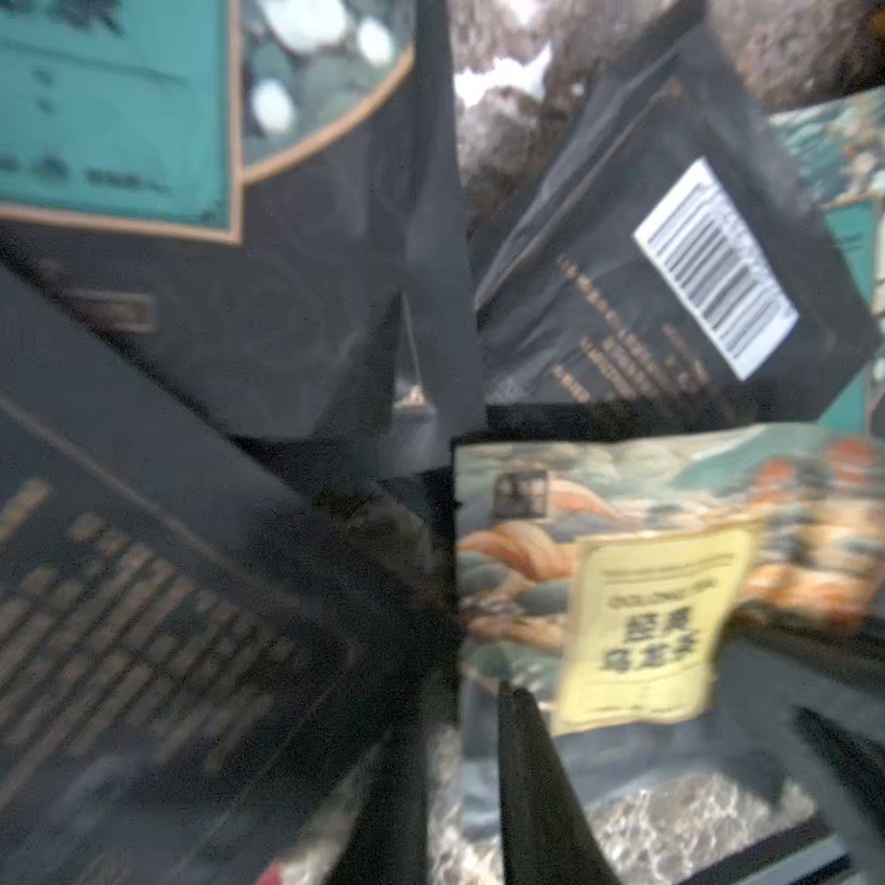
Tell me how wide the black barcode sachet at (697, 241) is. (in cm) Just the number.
1.8

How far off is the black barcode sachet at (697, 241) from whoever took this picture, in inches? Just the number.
3.4

